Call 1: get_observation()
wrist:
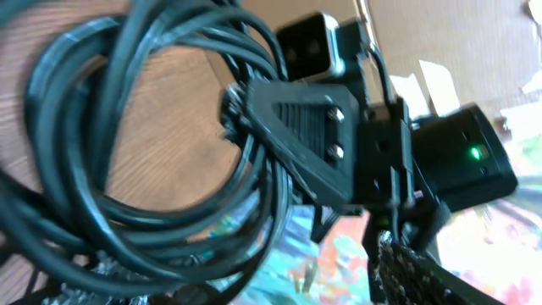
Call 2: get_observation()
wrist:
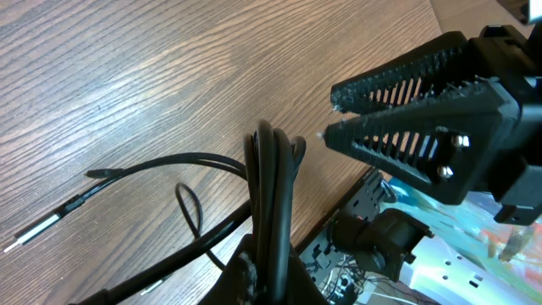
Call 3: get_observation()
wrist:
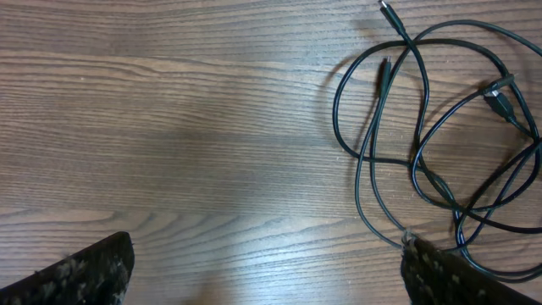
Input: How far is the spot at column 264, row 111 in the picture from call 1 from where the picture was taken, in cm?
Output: 11.2
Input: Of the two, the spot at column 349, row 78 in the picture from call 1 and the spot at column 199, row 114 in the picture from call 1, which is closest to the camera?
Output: spot at column 349, row 78 in the picture from call 1
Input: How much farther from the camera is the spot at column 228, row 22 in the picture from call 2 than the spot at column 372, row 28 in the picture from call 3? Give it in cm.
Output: 14.1
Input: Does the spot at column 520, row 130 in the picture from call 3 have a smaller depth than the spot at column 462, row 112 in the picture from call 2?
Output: no
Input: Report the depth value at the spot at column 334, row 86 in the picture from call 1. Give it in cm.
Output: 15.2
